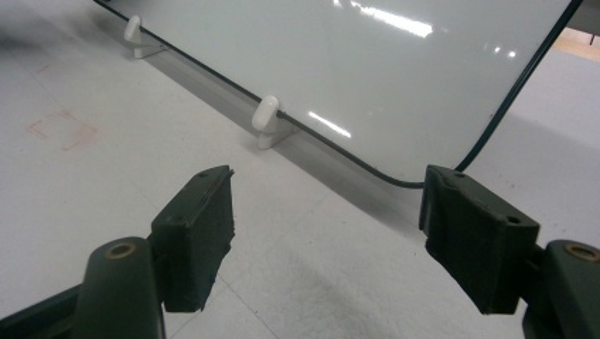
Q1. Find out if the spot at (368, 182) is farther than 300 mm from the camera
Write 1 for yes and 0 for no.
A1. 0

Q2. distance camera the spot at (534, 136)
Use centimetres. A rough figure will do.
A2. about 23 cm

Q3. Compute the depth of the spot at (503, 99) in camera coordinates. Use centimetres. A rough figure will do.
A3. about 14 cm

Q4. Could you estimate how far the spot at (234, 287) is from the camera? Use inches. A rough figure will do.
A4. about 6 in

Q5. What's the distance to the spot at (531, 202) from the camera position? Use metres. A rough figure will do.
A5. about 0.19 m

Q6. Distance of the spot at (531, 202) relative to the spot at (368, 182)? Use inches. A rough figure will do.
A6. about 4 in

